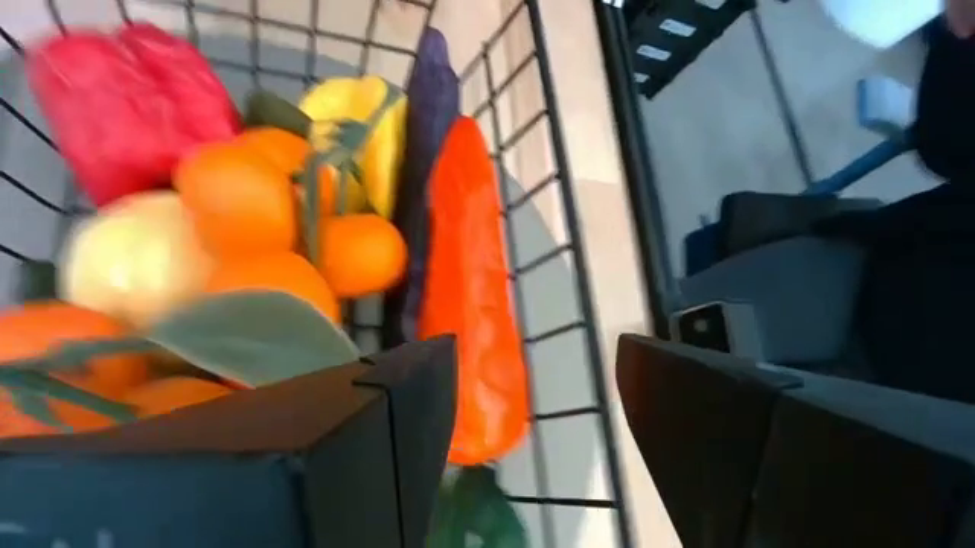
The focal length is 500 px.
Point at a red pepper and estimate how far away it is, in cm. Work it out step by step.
Pixel: (133, 98)
Opposite edges: (55, 138), (206, 63)
Apparent size = sqrt((206 - 55)^2 + (138 - 63)^2) = 169 px
Actual size: about 6.0 cm
Distance from the camera = focal length * actual size / apparent size = 500 * 6.0 / 169 = 17.8 cm
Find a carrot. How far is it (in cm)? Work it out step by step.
Pixel: (465, 311)
Opposite edges: (426, 297), (507, 285)
Apparent size = sqrt((507 - 426)^2 + (297 - 285)^2) = 82 px
Actual size: about 3.1 cm
Distance from the camera = focal length * actual size / apparent size = 500 * 3.1 / 82 = 18.9 cm
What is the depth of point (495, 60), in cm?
37.1
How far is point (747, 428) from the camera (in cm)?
6.9
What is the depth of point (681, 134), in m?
1.594
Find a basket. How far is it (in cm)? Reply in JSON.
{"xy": [271, 44], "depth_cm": 29.6}
